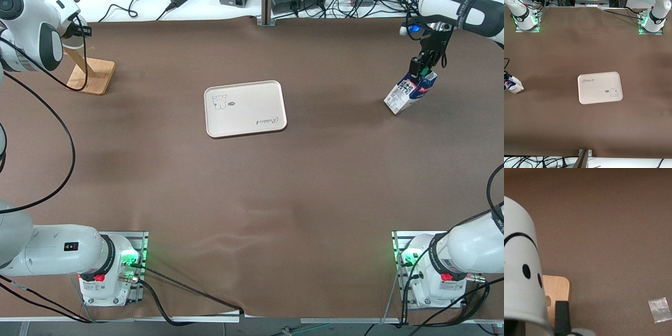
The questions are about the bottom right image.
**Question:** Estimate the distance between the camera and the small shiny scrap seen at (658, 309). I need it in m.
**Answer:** 0.383

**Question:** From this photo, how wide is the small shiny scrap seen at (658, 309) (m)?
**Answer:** 0.025

